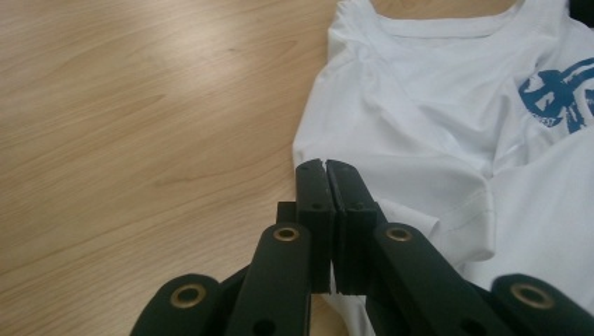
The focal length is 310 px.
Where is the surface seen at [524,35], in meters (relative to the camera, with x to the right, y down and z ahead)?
(0.164, -0.096, 0.217)

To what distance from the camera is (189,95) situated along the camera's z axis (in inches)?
7.38

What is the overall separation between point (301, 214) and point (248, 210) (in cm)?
7.6

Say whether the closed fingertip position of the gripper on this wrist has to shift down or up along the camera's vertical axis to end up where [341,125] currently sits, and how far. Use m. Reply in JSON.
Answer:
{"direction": "up", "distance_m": 0.032}

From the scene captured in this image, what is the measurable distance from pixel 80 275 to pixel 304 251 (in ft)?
0.396

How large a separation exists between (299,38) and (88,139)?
0.491 feet

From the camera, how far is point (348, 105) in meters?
0.182

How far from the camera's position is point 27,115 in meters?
0.176

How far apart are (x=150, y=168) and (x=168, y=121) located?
0.106 ft

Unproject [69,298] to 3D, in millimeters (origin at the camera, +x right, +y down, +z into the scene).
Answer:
(-97, 55, 128)

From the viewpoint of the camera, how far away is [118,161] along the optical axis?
162 millimetres

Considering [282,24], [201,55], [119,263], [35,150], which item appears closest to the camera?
[119,263]

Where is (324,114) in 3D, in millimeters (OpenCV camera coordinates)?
(16, -32, 180)

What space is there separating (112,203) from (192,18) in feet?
0.497

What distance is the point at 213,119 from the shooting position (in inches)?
7.02

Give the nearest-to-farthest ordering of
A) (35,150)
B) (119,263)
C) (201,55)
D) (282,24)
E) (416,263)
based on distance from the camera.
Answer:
(416,263) → (119,263) → (35,150) → (201,55) → (282,24)

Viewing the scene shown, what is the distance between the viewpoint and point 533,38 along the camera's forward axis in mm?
214

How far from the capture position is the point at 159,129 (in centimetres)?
17.4

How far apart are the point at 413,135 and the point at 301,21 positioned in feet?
0.418

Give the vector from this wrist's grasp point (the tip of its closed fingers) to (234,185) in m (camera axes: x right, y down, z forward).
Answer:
(-0.042, 0.001, 0.043)

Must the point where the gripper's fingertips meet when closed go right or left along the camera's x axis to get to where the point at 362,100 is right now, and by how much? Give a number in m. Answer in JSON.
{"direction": "right", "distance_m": 0.030}

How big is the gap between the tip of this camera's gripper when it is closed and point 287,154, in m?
0.058

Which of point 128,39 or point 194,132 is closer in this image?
point 194,132

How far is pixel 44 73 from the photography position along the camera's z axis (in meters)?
0.194

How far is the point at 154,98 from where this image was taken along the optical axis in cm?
18.5
